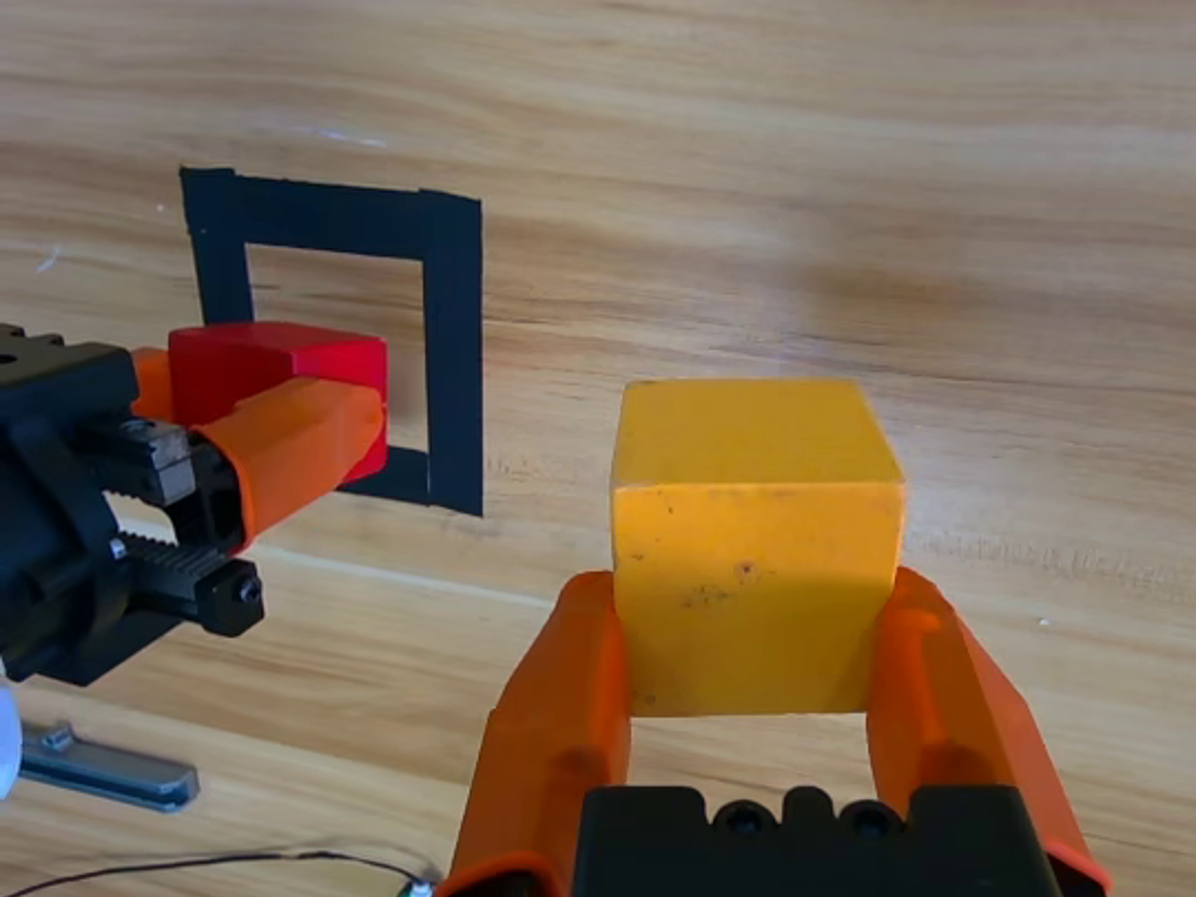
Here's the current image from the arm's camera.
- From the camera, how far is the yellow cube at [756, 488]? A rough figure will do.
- The camera sees the yellow cube at [756, 488] at a depth of 5 in.
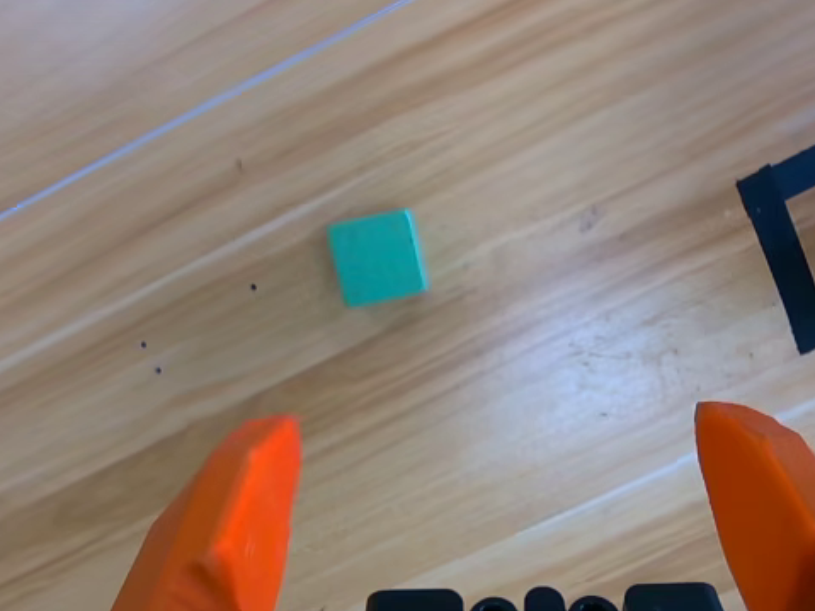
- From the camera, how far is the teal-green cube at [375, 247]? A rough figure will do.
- The camera sees the teal-green cube at [375, 247] at a depth of 12 in.
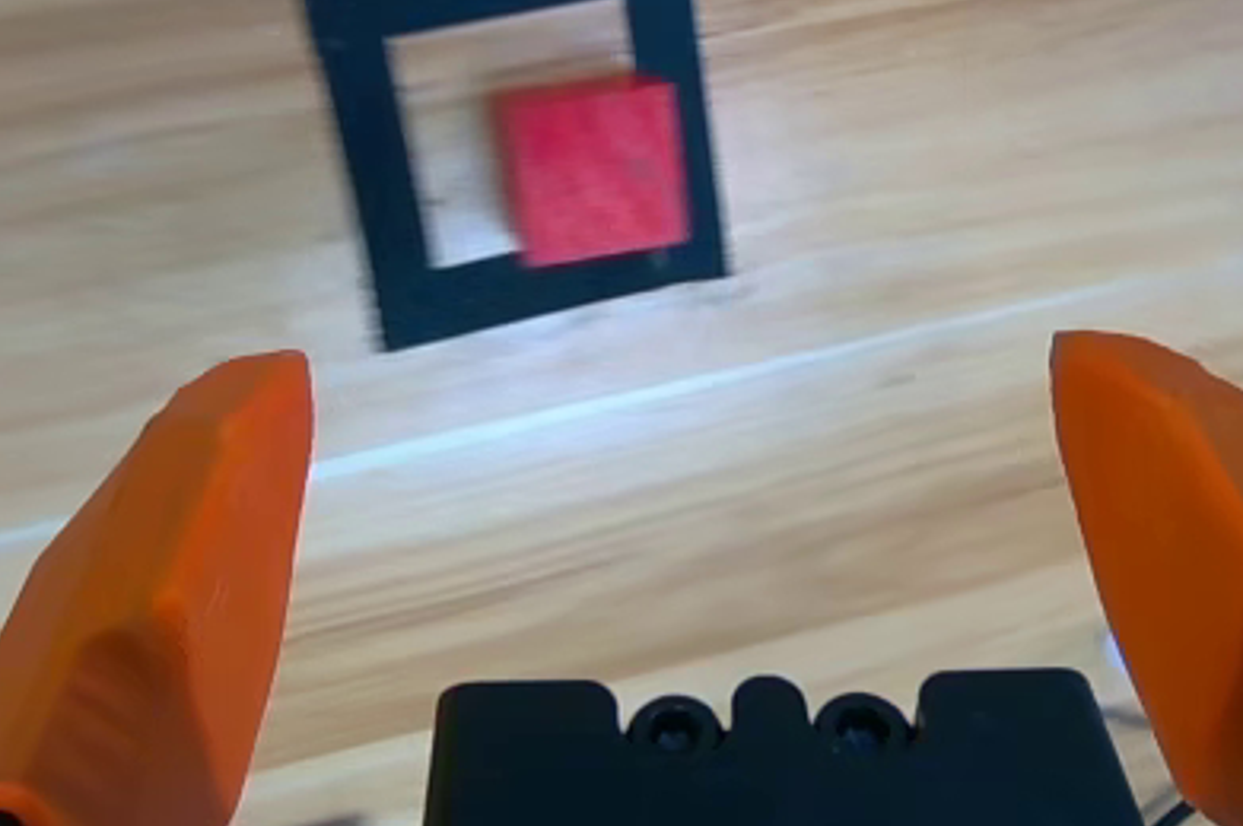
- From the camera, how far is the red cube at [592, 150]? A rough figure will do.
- The camera sees the red cube at [592, 150] at a depth of 12 in.
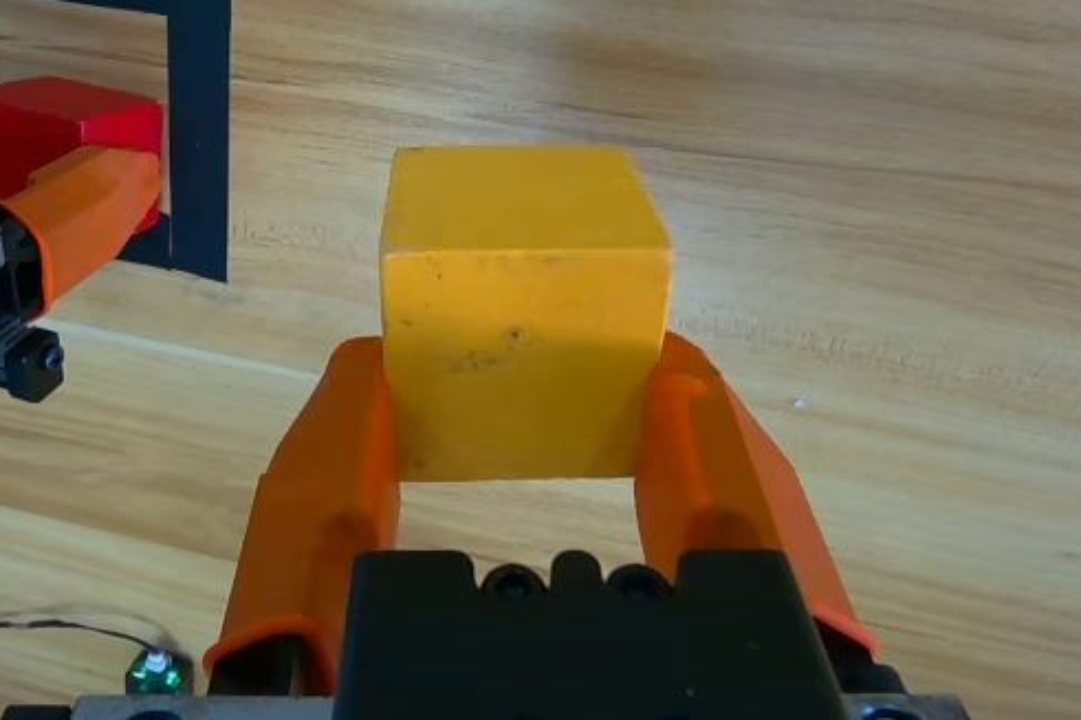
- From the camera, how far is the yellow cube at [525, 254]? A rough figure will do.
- The camera sees the yellow cube at [525, 254] at a depth of 5 in.
